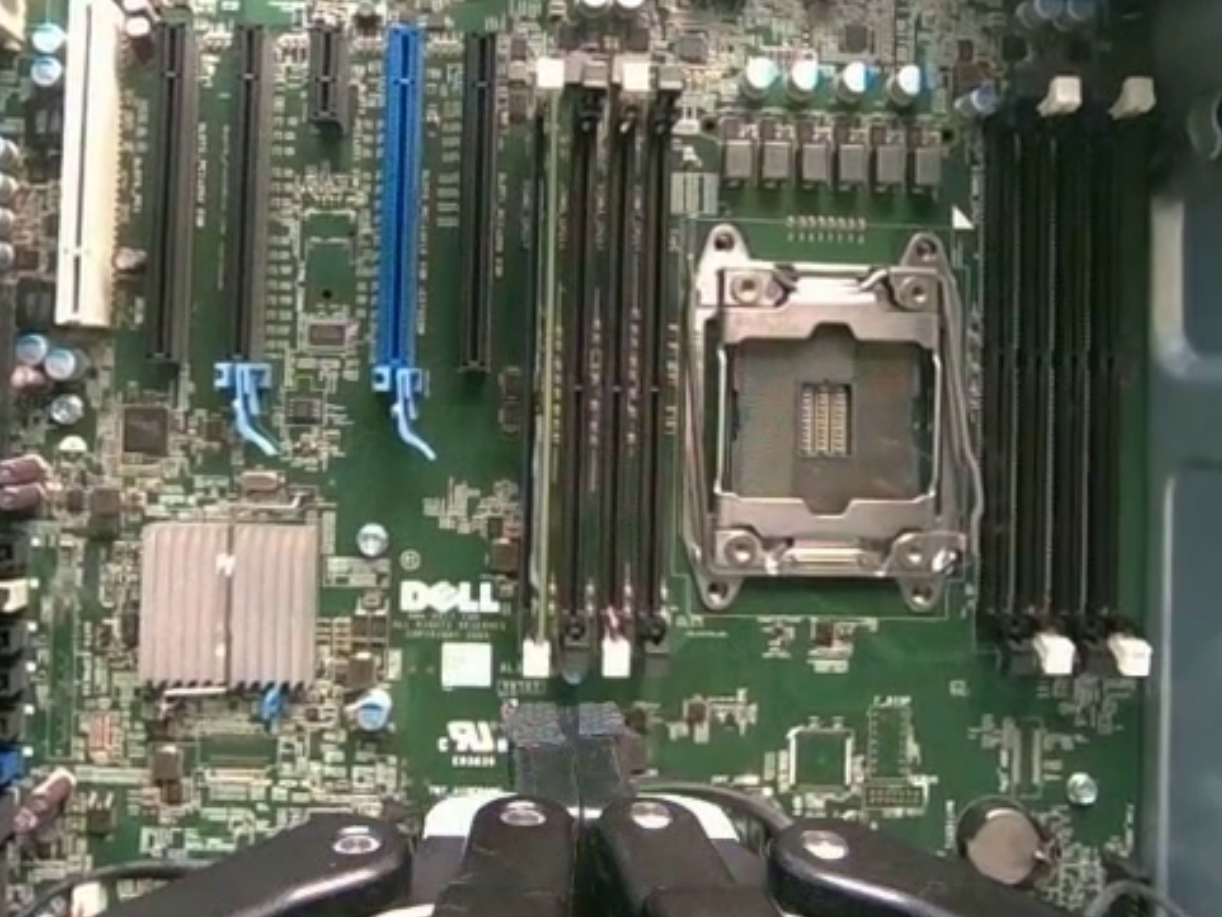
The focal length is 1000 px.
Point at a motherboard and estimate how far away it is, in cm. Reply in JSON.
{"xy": [537, 311], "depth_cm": 26.6}
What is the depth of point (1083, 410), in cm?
27.3
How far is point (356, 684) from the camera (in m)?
0.268
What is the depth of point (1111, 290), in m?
0.274
